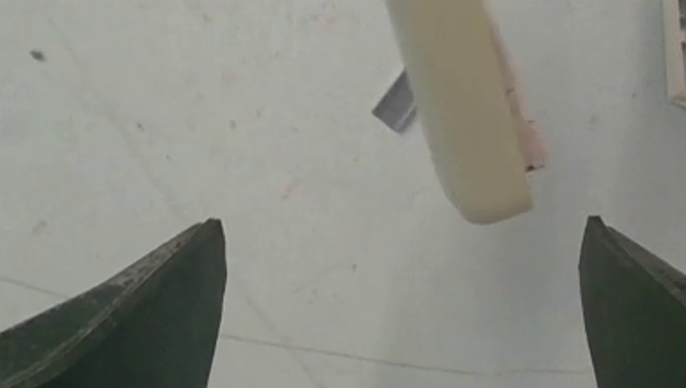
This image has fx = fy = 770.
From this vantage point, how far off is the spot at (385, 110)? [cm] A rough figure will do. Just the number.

31

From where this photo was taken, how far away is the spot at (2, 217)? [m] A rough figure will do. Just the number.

0.27

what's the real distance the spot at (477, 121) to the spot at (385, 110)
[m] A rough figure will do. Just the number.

0.15

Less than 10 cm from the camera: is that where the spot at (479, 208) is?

No

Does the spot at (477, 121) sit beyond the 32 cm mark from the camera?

No

